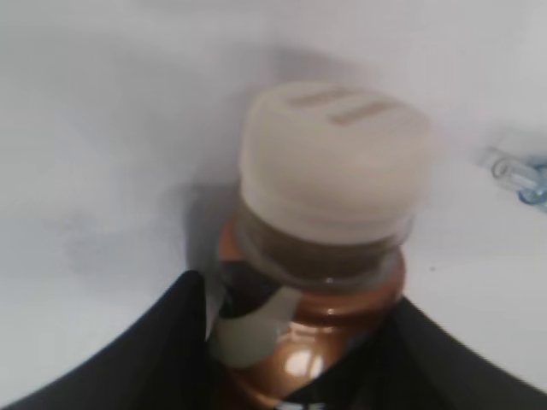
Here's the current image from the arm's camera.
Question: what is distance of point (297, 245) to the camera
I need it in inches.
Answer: Depth: 3 inches.

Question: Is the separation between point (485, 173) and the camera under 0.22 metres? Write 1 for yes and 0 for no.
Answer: 1

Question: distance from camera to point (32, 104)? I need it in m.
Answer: Point (32, 104) sits about 0.09 metres away.

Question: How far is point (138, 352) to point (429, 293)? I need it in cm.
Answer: Around 9 centimetres, point to point.

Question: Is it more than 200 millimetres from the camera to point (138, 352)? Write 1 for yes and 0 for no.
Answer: 0

